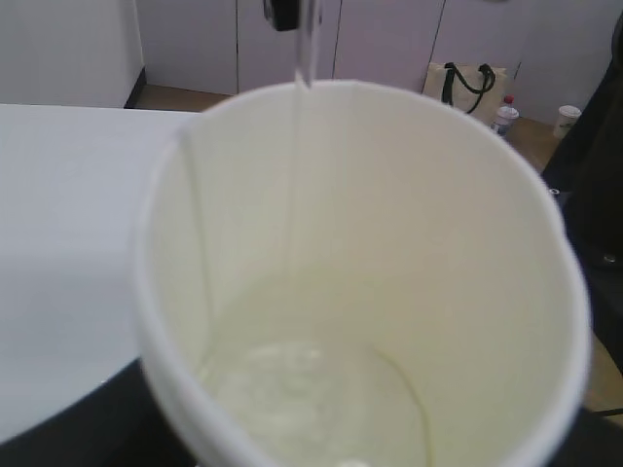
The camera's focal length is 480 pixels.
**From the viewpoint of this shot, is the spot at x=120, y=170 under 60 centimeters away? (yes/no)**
Yes.

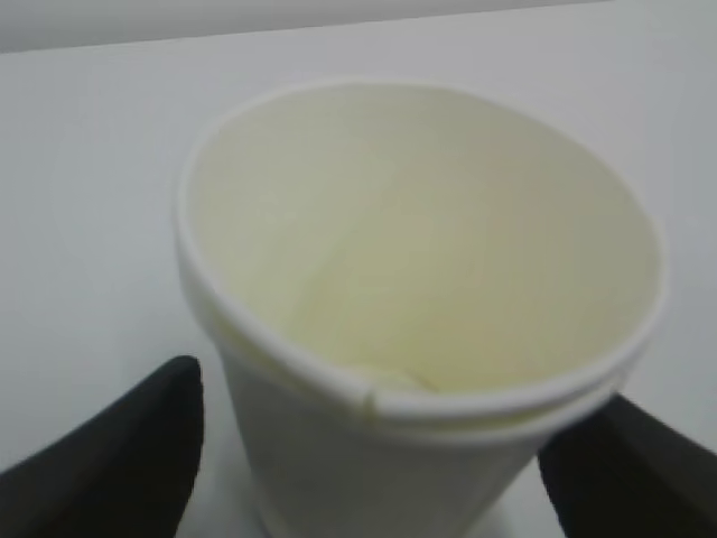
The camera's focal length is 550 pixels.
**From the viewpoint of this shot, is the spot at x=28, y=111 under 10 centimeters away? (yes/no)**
No.

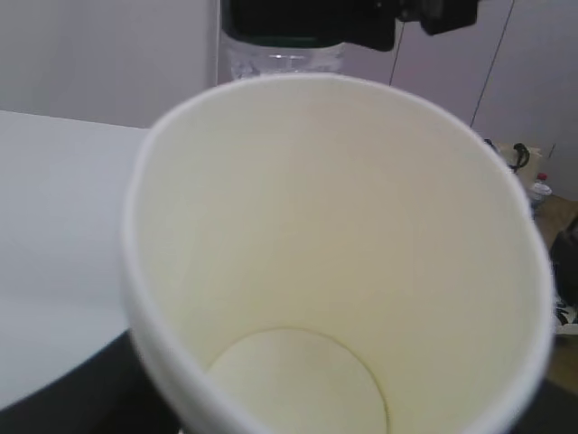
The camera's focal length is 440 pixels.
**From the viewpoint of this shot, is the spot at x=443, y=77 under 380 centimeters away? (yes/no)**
Yes.

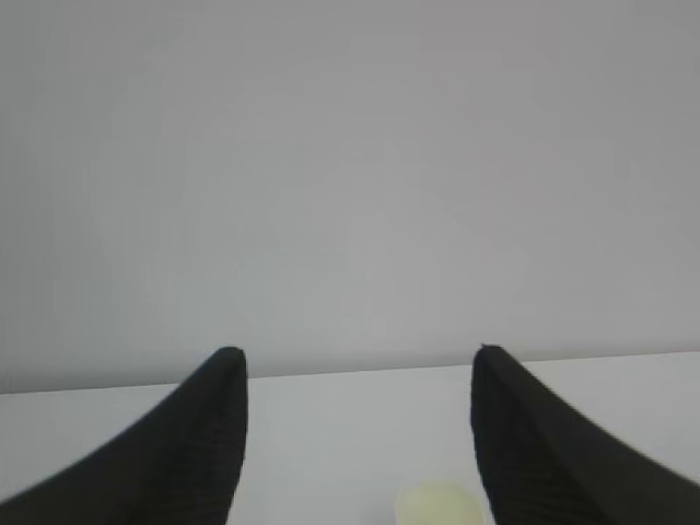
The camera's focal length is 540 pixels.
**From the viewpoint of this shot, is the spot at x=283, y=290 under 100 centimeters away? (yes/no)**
Yes.

